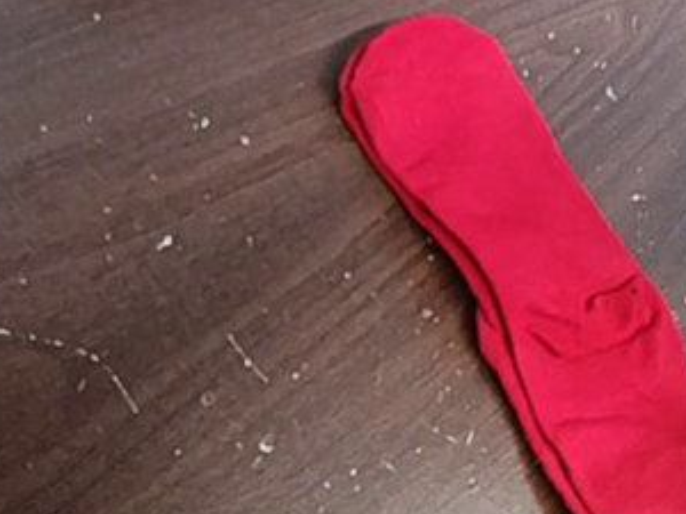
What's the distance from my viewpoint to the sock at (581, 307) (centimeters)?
I'd estimate 27 centimeters.
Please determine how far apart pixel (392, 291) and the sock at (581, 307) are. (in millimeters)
Close to 72 millimeters.
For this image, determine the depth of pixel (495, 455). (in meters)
About 0.24 meters.
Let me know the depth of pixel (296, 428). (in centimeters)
About 22 centimeters.
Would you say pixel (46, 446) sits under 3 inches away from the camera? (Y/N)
N
